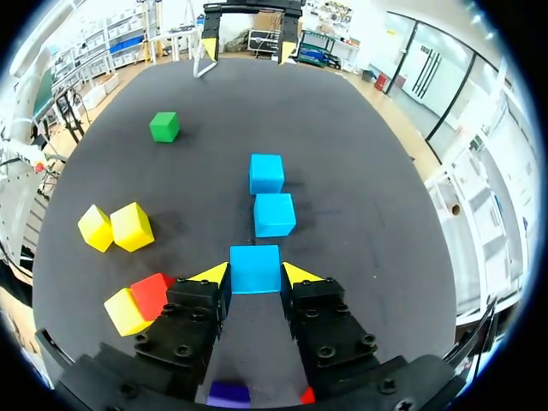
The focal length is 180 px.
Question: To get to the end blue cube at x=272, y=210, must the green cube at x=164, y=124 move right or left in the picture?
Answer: right

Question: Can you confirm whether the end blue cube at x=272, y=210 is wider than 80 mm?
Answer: Nope

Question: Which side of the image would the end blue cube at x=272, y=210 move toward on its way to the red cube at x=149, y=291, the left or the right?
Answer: left

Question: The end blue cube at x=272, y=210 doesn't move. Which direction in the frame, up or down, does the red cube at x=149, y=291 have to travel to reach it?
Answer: up

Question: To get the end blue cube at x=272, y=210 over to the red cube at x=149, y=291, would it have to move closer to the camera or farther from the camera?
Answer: closer

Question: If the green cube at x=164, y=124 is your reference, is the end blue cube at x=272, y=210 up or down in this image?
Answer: down

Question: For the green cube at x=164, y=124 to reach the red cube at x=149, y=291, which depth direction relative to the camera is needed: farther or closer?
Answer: closer

